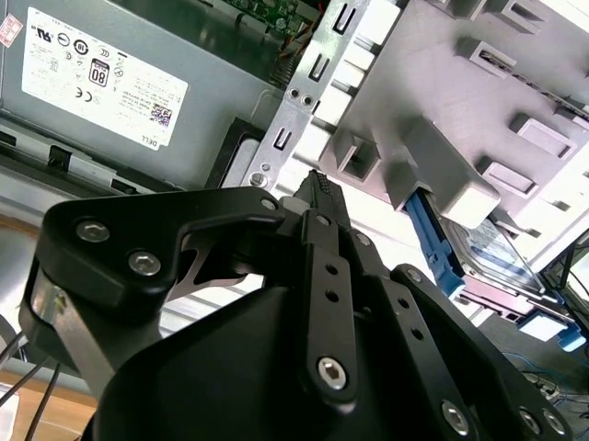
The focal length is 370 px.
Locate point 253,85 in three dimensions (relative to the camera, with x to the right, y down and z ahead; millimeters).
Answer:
(-20, -66, 180)

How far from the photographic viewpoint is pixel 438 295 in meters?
0.110

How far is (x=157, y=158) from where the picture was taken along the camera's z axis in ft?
0.662

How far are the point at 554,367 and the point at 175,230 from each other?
7.313 feet

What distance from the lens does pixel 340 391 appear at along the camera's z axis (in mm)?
61

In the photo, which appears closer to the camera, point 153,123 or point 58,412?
point 153,123

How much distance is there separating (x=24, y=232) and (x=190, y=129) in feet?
1.147

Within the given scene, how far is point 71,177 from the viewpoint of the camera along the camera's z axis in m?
0.198

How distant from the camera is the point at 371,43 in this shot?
1.013ft

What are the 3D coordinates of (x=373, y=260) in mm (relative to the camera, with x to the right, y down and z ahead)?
(25, 13, 115)

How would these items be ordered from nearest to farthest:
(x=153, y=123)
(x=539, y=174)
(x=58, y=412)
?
1. (x=153, y=123)
2. (x=539, y=174)
3. (x=58, y=412)

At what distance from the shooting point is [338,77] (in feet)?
1.065

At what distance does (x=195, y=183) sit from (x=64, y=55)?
0.088 metres

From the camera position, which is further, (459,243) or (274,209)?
(459,243)

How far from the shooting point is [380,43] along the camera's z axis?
307 mm

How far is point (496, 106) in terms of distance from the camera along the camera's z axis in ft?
1.070

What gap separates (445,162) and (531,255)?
0.808ft

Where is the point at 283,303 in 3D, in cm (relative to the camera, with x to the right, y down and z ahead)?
(-0.2, 2.0, 8.6)

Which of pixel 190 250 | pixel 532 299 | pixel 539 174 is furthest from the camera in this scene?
pixel 539 174

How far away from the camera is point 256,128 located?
0.612 feet

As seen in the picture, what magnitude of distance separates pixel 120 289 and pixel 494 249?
0.299 metres

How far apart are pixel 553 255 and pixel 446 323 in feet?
1.337

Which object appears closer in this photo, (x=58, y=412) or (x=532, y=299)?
(x=532, y=299)
